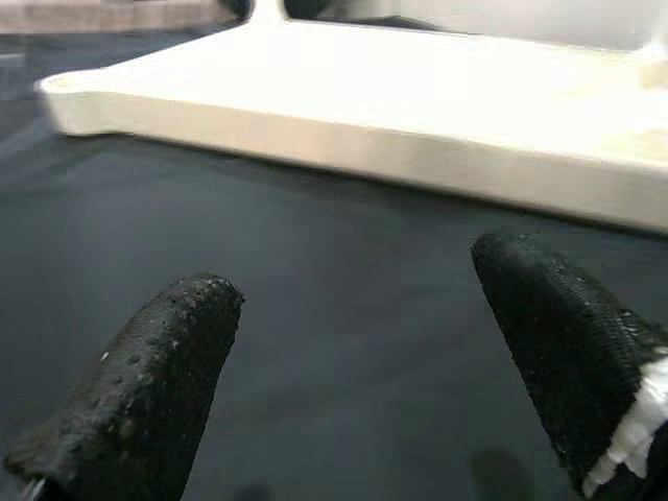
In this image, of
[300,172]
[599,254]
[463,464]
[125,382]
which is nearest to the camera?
[125,382]

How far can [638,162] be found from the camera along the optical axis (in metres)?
0.21

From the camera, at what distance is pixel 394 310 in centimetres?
18.2

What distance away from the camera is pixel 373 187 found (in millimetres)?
263

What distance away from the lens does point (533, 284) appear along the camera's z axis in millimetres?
79

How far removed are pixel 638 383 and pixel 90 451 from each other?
0.07 meters

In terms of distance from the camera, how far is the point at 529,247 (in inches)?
3.39

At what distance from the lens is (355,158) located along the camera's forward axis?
0.25 m

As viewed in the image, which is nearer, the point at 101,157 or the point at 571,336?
the point at 571,336

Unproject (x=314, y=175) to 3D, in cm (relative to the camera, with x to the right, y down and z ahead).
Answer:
(-1.3, -4.7, 27.2)

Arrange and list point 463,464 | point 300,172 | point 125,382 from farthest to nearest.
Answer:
point 300,172 → point 463,464 → point 125,382

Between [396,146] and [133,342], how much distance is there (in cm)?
19.9

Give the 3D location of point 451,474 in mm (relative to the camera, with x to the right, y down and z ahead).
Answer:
(34, 65, 120)

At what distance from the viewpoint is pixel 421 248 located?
8.51 inches

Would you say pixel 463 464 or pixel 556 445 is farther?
pixel 463 464

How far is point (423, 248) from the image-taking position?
0.22 metres

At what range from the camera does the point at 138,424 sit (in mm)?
60

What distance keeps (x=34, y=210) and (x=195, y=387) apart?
217 millimetres

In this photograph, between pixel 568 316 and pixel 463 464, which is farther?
pixel 463 464

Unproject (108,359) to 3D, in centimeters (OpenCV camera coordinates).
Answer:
(-3.5, 1.7, 6.5)

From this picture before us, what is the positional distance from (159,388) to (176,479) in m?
0.02

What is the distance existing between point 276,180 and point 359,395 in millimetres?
160

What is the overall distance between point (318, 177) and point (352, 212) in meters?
0.04
